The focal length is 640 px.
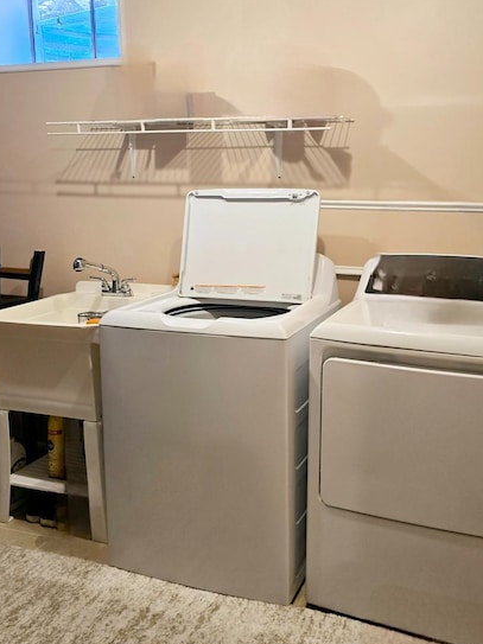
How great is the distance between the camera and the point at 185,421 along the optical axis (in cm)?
200

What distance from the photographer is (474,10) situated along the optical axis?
7.29 feet

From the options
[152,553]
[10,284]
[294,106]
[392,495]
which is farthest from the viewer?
[10,284]

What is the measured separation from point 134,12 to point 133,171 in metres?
0.68

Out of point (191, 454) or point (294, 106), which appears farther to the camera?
point (294, 106)

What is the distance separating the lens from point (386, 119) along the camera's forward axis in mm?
2423

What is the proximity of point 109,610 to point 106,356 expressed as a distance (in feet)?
2.53

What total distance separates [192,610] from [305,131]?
1.75 m

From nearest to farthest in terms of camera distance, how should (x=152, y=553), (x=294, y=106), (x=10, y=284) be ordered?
(x=152, y=553) → (x=294, y=106) → (x=10, y=284)

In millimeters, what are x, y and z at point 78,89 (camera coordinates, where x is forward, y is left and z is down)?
(2943, 750, -1076)

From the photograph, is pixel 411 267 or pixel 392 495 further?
pixel 411 267

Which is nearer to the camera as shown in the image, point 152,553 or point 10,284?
point 152,553

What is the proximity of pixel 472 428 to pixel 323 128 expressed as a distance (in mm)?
1285

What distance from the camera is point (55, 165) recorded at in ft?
10.1

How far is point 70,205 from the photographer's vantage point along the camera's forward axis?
3083mm

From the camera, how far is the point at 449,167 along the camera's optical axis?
7.74ft

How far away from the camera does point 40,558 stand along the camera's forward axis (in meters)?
2.29

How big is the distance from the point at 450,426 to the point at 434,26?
1486 mm

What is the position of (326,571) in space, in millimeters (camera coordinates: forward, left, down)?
(1954, -257, 745)

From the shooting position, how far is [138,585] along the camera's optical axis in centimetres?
213

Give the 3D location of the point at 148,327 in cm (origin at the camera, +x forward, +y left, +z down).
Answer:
(200, 29, 2)

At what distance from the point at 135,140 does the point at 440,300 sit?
1594 mm

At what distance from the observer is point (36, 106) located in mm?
3062
